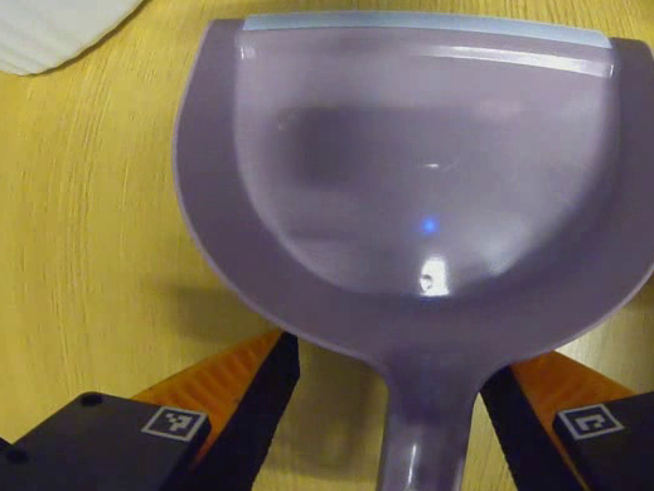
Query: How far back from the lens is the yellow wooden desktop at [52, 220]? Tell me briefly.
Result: The yellow wooden desktop at [52, 220] lies at roughly 196 millimeters from the camera.
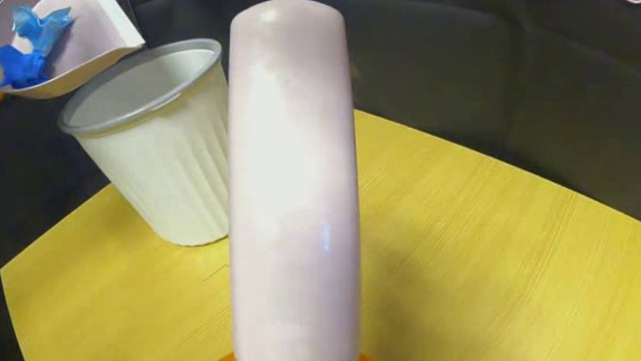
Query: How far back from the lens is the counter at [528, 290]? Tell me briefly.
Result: The counter at [528, 290] lies at roughly 305 millimeters from the camera.
